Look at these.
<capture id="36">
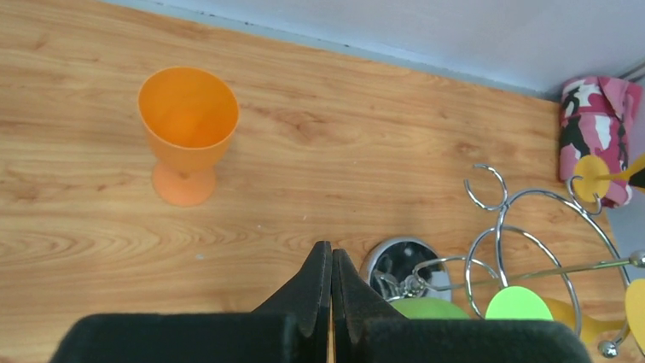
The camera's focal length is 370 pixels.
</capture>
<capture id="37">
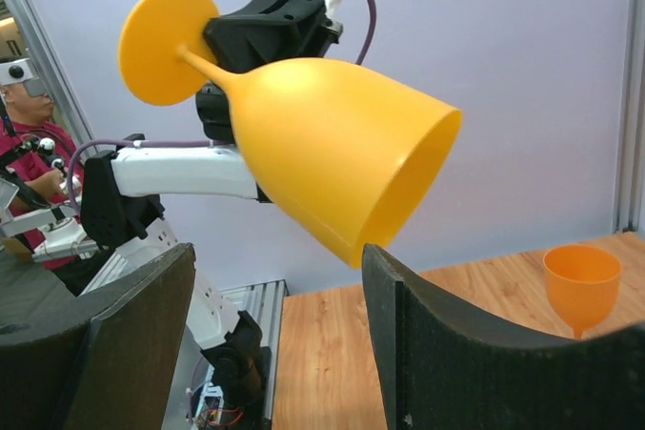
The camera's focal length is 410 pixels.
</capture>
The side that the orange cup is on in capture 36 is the left.
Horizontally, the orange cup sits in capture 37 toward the right.
